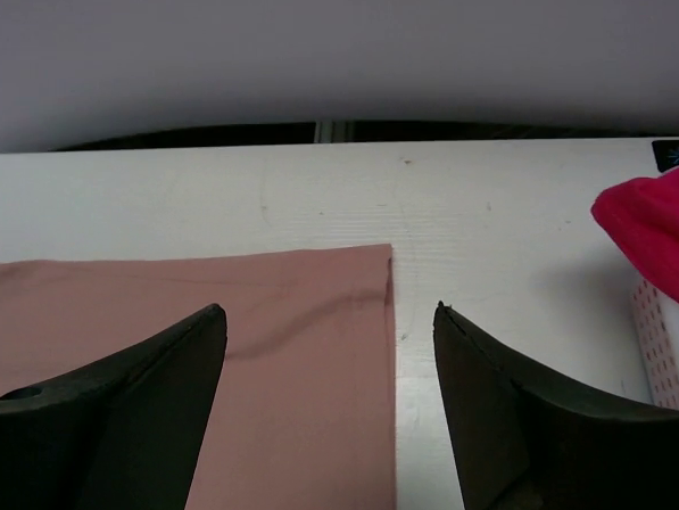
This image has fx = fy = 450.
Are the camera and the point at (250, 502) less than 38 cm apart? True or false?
True.
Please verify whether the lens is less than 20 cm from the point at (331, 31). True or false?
False.
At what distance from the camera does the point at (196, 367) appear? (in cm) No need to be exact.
12 cm.
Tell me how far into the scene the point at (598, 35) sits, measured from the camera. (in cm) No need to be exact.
31 cm.
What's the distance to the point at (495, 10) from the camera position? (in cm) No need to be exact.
30 cm.
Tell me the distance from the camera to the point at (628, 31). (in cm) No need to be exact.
31 cm.
